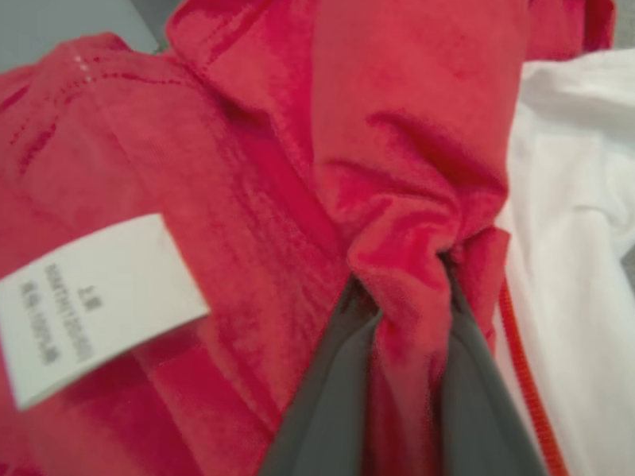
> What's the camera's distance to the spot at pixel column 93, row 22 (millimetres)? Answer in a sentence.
The range from the camera to the spot at pixel column 93, row 22 is 483 mm.
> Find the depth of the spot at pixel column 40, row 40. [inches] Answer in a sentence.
The z-distance from the camera to the spot at pixel column 40, row 40 is 17.6 in.
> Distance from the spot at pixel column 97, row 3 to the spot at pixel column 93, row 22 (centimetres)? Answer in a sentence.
The estimated distance from the spot at pixel column 97, row 3 to the spot at pixel column 93, row 22 is 2.2 cm.
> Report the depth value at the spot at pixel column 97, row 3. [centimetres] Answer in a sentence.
From the lens, the spot at pixel column 97, row 3 is about 47.6 cm away.
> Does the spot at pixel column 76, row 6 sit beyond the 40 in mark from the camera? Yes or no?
No.
